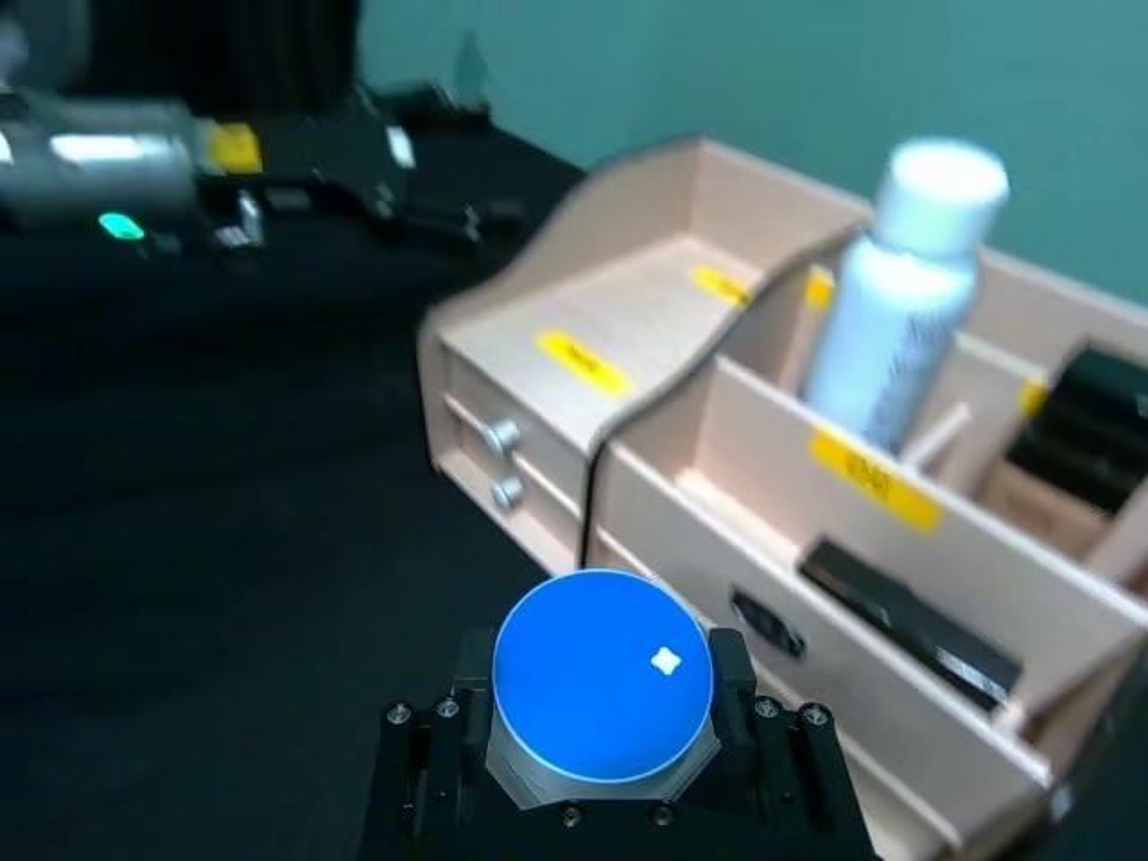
Estimate the distance between the camera and the blue lid near (603,671). Answer in millimetres. A rough figure will do. Answer in a sentence.
Answer:
The picture puts the blue lid near (603,671) at a depth of 153 mm.
How far back from the lens is the cap near (942,196) in millimetres? A rough figure will do. Answer in a sentence.
Answer:
Relative to the camera, the cap near (942,196) sits at a depth of 207 mm.
Not the length, the width: how wide is the blue lid near (603,671) in millimetres? A rough figure will do. Answer in a sentence.
Answer:
The blue lid near (603,671) is roughly 47 mm across.
